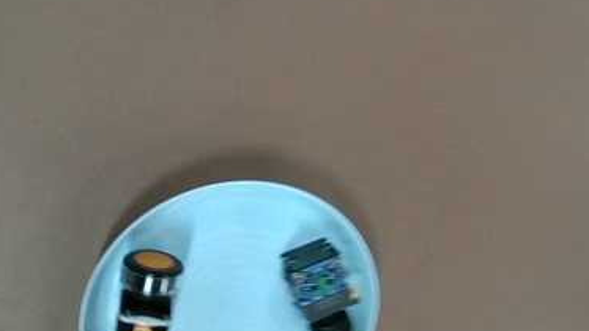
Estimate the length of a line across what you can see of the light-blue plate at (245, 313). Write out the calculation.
Physical size ≈ 18.3 cm
Endpoints: (81, 313), (377, 313)
Apparent size = 377 - 81 = 296 px
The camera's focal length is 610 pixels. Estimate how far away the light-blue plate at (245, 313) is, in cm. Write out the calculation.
Distance from the camera = focal length · physical size / apparent size = 610 · 18.3 / 296 = 37.7 cm
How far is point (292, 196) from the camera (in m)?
0.37
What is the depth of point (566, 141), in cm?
43.4
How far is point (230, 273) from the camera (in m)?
0.38
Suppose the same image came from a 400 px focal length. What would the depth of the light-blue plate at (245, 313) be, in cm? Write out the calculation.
Distance from the camera = focal length · physical size / apparent size = 400 · 18.3 / 296 = 24.7 cm
